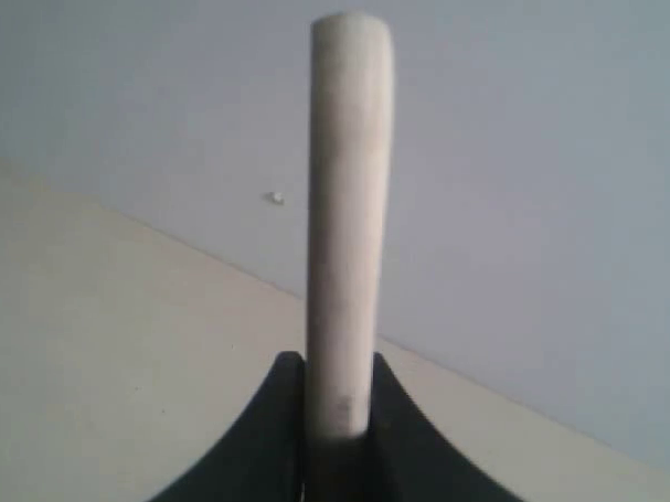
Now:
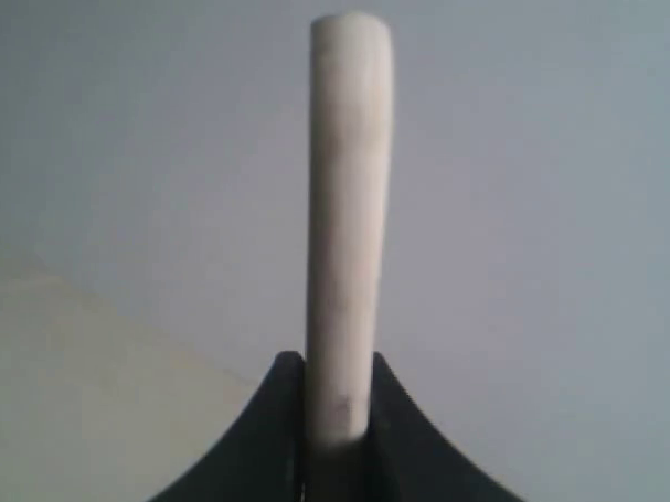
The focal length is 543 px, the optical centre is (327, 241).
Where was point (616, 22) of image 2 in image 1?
out of view
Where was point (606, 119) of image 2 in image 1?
out of view
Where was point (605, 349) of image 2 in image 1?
[560, 211]
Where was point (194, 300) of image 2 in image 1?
[119, 169]
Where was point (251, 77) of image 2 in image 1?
out of view
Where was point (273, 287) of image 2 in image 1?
[206, 153]
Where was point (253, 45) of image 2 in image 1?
out of view
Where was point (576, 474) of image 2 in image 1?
[521, 323]
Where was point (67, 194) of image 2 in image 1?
out of view
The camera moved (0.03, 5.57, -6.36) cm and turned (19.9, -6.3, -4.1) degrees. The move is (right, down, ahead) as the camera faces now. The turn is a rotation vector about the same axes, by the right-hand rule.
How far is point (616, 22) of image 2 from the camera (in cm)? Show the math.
Match in image 1: out of view, so can't triangulate
Depth ≈ 47.1 cm
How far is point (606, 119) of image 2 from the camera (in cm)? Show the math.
Match in image 1: out of view, so can't triangulate
Depth ≈ 48.7 cm
